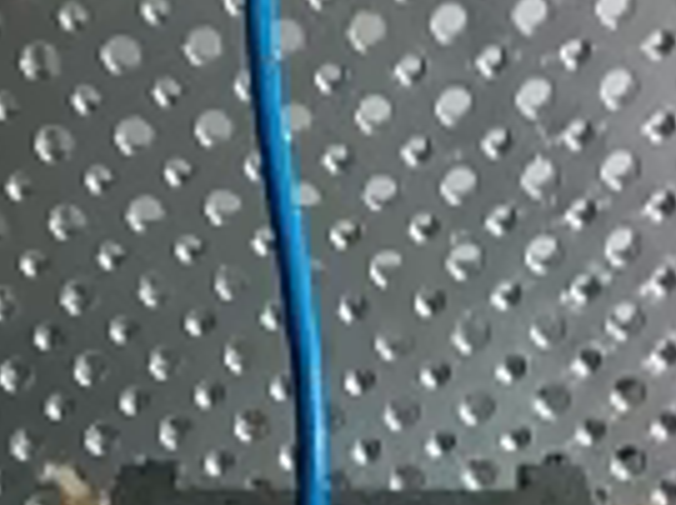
depth to the surface at (332, 347) ... 393 mm.
the surface at (72, 232) distance from viewpoint ... 384 mm.
spatial distance the surface at (72, 232) to the surface at (217, 217) ... 37 mm.
the surface at (498, 292) camera distance ... 393 mm.
